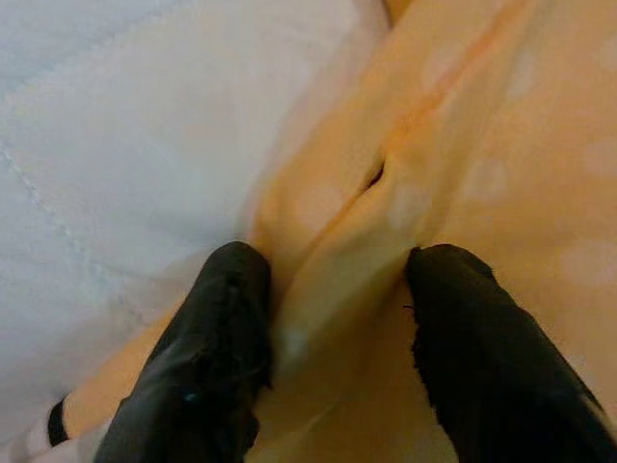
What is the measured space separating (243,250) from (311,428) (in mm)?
43

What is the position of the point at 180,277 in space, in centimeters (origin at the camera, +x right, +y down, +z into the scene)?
(-3.1, 1.1, 9.7)

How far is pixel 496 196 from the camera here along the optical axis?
102mm

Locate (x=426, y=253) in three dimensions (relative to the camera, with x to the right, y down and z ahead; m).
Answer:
(0.027, 0.005, 0.089)

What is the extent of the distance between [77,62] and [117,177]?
2.9 cm

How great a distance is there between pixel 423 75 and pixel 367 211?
38 mm

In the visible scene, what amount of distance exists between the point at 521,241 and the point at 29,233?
118 mm

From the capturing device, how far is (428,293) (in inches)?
3.21

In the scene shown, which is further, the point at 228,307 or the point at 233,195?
the point at 233,195

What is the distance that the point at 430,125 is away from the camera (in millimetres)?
92

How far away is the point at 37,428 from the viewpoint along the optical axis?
9.9 cm

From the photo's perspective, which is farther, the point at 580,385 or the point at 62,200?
the point at 62,200

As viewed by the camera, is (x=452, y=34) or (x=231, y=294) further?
(x=452, y=34)

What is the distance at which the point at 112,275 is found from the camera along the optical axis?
0.095 meters

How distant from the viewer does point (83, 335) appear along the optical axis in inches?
3.74

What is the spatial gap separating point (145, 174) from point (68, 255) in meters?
0.026

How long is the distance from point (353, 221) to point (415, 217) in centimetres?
1.6

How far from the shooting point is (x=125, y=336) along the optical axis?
9.7 centimetres

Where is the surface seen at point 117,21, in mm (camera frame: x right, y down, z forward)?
(-46, -51, 95)

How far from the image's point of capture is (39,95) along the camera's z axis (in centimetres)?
9.0

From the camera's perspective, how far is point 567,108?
0.344 ft
